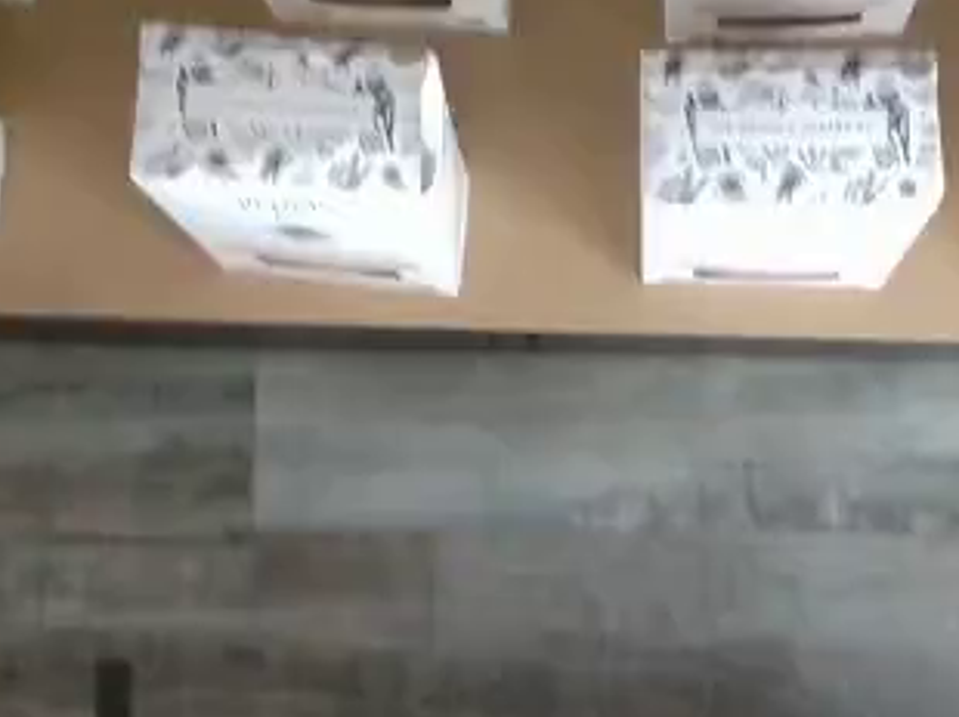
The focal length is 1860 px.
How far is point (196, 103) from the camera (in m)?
0.77
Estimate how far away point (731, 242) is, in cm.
83.3
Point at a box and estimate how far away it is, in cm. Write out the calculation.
Location: (793, 162)
Opposite edges: (641, 168), (941, 168)
Size in pixels = 941 - 641 = 300 px
Real size ~ 12.2 cm
Depth = focal length * real size / size in pixels = 1860 * 12.2 / 300 = 75.6 cm
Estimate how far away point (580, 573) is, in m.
1.00
